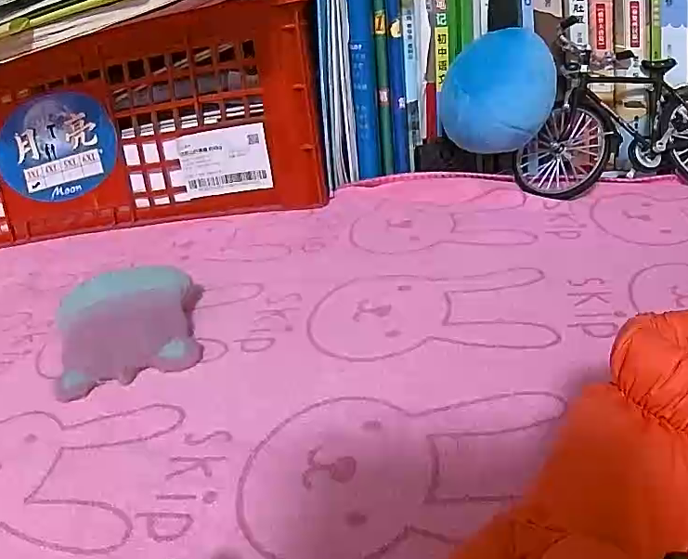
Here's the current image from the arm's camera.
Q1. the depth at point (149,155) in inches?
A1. Approximately 17.1 inches.

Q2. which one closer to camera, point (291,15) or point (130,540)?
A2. Point (130,540), it seems.

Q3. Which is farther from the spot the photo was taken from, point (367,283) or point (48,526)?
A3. Probably point (367,283).

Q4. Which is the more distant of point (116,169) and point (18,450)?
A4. Point (116,169).

